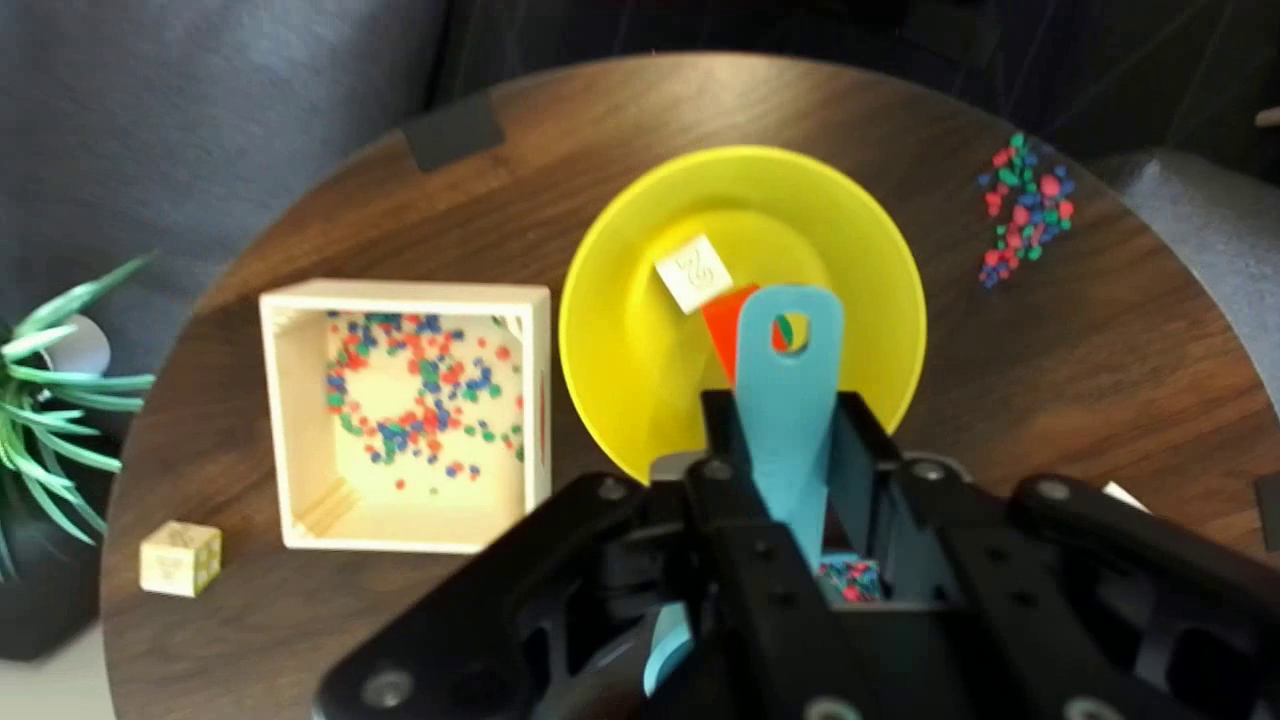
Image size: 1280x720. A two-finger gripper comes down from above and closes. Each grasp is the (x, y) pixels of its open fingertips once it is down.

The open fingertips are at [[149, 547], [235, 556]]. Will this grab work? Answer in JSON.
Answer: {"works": true}

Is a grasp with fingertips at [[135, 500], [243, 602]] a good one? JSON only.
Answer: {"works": true}

